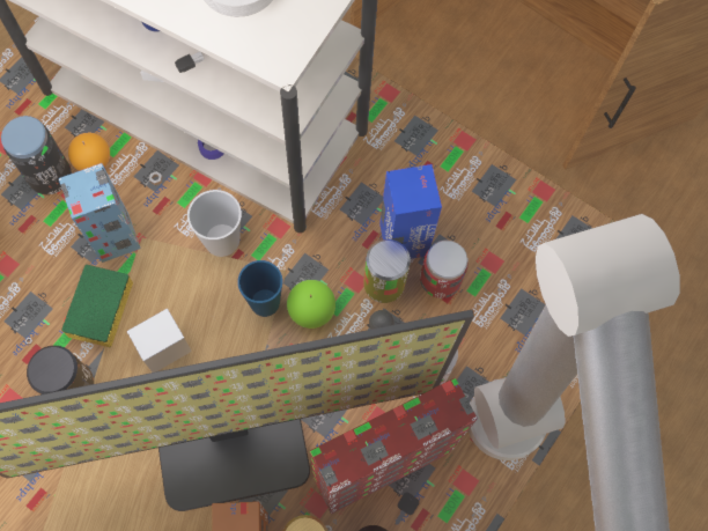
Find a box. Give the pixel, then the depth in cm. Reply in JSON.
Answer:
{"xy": [100, 213], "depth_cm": 133.6}

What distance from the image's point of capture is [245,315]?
147.1cm

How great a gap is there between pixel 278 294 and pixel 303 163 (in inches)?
7.96

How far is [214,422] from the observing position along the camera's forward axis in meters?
1.208

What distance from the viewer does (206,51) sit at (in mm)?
1132

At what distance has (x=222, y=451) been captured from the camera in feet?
4.553

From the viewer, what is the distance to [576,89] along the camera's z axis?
7.826ft

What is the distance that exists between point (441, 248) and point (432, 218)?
7.5 centimetres

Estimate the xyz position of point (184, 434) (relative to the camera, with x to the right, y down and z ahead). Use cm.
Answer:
(-22.9, 22.8, 123.8)

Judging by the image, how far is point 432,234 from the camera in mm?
1418

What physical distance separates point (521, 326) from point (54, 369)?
0.718 meters

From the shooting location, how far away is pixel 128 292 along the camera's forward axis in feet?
4.826

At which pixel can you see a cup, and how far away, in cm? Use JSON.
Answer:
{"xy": [216, 221], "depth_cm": 150.6}

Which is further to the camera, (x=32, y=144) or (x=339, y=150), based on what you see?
(x=339, y=150)

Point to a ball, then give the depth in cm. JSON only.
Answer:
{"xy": [381, 319], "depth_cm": 143.3}

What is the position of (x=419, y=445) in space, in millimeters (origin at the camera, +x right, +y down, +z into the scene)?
(79, 217, 1117)

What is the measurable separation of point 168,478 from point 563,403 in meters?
0.614

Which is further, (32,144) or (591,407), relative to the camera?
(32,144)

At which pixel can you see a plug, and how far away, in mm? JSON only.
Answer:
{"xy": [187, 61], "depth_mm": 1271}

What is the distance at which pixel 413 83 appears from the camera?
2381mm
